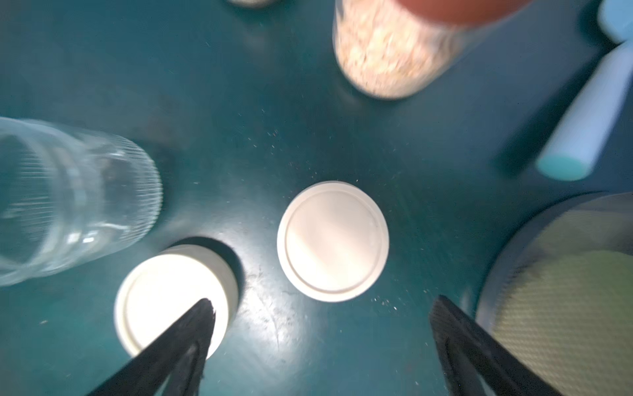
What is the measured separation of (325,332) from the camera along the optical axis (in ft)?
0.586

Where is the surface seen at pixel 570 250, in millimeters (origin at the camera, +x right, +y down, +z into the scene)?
(178, 44, 155)

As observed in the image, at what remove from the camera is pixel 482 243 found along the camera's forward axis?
0.177 metres

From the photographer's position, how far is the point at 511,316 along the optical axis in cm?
16.1

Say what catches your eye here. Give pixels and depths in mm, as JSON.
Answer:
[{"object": "beige lid", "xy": [332, 240], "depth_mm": 163}]

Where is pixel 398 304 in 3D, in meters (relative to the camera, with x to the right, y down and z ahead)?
(0.065, 0.090, 0.179)

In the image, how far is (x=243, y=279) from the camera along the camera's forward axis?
177 millimetres

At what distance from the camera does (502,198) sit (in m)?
0.176

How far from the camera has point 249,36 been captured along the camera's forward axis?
17.1 cm

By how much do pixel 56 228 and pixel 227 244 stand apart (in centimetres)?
9.2

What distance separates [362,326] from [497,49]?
23.0 cm

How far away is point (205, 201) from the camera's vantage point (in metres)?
0.174

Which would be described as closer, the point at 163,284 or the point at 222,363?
the point at 163,284

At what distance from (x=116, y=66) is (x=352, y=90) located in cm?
18.4

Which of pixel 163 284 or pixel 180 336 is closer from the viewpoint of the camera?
pixel 180 336

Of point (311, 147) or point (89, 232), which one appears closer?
point (89, 232)

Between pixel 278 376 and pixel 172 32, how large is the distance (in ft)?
0.873

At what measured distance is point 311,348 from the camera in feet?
0.586
